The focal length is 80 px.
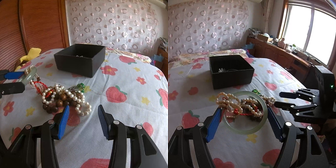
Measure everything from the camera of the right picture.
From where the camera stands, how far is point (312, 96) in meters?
0.168

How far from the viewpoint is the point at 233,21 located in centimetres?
153.3

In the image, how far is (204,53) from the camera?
1118 millimetres

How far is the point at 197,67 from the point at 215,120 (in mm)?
318

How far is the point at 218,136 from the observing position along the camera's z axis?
121 mm

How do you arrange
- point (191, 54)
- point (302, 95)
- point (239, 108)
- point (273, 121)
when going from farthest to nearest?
point (191, 54) → point (302, 95) → point (239, 108) → point (273, 121)

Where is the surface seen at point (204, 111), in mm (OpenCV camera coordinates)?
(-111, 64, 156)

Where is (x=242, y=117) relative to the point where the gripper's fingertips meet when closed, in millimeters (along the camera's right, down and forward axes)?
(-10, 36, 42)

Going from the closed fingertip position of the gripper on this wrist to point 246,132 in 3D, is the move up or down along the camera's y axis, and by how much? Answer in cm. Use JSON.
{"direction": "down", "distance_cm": 3.2}

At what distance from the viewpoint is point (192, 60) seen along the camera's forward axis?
0.855 metres

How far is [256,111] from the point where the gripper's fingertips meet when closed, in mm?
54

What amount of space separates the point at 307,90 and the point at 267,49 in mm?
1648

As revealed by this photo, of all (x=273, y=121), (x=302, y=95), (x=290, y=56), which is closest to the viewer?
(x=273, y=121)

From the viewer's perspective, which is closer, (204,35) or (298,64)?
(298,64)

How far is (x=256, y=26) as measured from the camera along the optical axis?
196.4cm

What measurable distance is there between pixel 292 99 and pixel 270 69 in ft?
0.653

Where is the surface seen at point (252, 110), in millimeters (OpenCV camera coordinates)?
(1, 59, 167)

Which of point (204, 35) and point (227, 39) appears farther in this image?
point (227, 39)

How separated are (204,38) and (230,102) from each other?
2.065 meters

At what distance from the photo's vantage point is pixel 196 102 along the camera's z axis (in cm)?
16.6

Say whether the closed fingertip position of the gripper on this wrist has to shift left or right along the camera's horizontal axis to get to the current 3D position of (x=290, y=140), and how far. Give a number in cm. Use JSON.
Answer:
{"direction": "right", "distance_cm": 4.6}

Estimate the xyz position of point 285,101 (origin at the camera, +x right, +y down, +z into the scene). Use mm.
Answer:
(114, 58, 243)

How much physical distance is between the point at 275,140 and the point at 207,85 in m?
0.243

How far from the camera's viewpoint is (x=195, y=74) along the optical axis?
0.251 m

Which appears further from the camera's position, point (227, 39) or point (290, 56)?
point (227, 39)

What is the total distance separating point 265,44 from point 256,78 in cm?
160.6

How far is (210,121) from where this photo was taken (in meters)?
0.072
